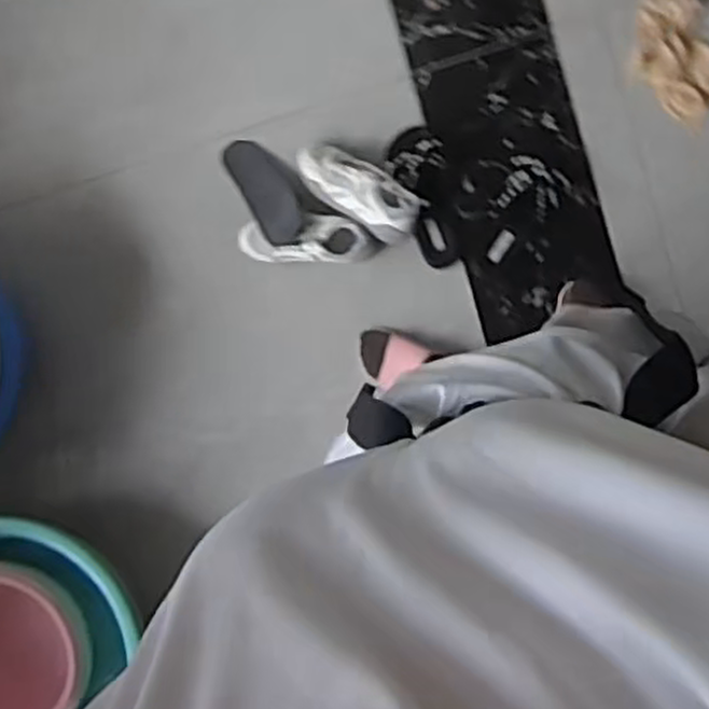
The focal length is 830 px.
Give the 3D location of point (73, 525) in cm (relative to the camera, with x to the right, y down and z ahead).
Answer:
(-55.9, 34.0, 165.6)

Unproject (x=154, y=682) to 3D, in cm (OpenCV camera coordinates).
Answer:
(-6.9, 11.3, 28.6)

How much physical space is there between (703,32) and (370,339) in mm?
756

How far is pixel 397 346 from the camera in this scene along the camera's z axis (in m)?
1.45

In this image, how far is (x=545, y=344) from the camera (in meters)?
0.54

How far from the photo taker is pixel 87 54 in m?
1.60

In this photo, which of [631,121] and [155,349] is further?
[155,349]

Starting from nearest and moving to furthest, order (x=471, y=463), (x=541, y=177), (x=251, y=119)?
(x=471, y=463), (x=541, y=177), (x=251, y=119)

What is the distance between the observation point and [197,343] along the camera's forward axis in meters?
1.65

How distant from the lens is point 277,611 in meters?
0.28

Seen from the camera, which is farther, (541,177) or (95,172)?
(95,172)

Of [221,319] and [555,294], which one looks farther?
[221,319]

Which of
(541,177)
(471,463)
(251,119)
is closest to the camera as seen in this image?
(471,463)

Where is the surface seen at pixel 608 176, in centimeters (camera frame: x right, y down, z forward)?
(43.9, -30.8, 143.5)

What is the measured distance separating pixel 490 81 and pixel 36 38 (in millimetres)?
885

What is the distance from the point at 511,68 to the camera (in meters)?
1.43

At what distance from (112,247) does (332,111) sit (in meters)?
0.50

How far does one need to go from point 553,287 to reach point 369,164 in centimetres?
38.0

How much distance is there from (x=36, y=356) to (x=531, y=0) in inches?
44.24

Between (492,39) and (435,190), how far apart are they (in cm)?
27.5

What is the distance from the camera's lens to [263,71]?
153.7 cm

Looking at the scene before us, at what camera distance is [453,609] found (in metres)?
0.25

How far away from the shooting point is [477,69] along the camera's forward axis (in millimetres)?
1440
